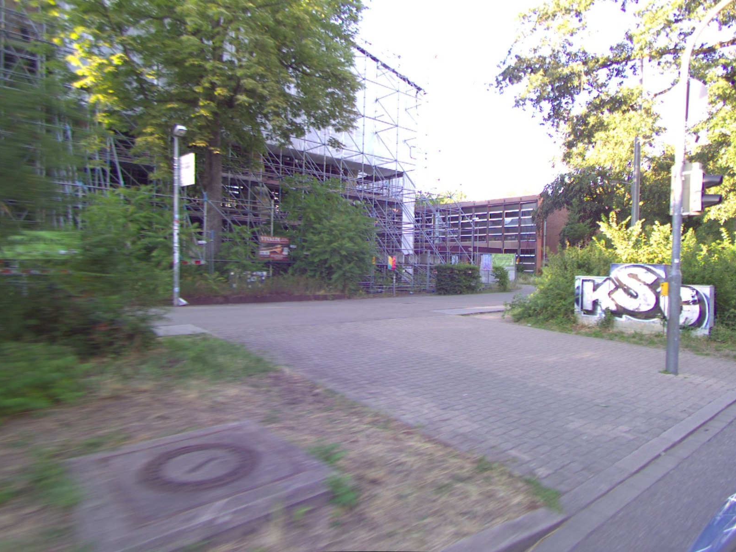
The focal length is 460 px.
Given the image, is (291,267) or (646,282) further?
(291,267)

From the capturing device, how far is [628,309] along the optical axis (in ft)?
33.0

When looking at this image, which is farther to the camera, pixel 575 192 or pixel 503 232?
pixel 503 232

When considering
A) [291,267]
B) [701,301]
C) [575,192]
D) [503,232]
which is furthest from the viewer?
[503,232]

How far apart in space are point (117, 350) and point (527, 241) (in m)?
45.6

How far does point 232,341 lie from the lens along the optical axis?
7395mm

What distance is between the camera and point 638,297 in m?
9.93

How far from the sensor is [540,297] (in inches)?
467

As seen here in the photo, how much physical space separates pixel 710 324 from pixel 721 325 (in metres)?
0.21

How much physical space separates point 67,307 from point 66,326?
0.22 meters

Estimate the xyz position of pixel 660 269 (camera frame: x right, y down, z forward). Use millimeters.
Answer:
(6210, -129, 9571)

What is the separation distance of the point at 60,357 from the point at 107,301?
1.11 meters

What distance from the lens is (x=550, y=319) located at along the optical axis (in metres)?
11.2

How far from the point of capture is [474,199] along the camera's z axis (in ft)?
170

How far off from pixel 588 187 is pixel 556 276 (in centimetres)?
2796

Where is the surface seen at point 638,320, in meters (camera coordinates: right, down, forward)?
(5.95, 0.95, 9.96)

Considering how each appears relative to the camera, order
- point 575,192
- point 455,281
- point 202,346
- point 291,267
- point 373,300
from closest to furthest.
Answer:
point 202,346
point 373,300
point 291,267
point 455,281
point 575,192

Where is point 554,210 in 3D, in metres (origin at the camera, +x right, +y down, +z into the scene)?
(16.58, -5.60, 40.30)

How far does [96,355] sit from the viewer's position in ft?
17.6

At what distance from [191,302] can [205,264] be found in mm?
3418

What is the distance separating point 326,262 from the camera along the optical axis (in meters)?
16.4

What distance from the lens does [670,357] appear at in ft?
22.2
